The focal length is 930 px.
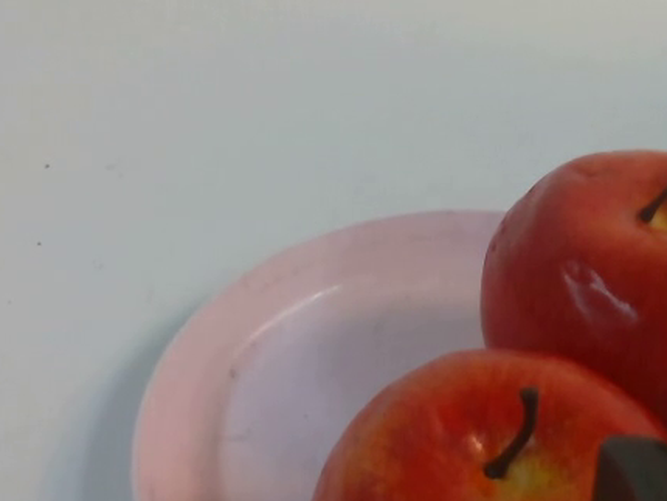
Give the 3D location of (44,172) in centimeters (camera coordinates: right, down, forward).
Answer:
(-12.3, -3.3, 40.1)

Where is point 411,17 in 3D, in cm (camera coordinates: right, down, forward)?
(3.9, -11.6, 48.1)

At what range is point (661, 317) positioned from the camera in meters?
0.214

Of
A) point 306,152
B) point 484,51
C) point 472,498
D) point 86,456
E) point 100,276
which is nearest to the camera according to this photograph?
point 472,498

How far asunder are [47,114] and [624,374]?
1.014 ft

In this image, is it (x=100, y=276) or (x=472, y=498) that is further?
(x=100, y=276)

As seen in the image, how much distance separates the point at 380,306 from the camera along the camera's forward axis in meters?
0.321

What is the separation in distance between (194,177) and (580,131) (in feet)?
0.527

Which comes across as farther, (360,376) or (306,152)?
(306,152)

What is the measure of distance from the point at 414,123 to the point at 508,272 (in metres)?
0.180

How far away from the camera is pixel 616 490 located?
0.097 meters

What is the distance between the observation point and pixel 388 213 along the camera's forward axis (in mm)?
362

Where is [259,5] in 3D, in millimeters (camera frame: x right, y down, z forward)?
(-39, -129, 503)

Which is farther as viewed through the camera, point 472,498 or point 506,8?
point 506,8

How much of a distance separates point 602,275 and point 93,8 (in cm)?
37.7

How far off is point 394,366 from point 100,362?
0.327 feet

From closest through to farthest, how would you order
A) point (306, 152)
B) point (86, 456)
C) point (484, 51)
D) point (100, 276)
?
point (86, 456), point (100, 276), point (306, 152), point (484, 51)

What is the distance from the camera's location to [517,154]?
386 millimetres

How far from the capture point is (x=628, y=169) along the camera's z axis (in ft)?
0.805

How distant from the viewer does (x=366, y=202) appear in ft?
1.211

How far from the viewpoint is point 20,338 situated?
0.325m

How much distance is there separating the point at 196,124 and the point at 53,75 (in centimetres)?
9.2

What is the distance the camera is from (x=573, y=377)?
0.195 metres
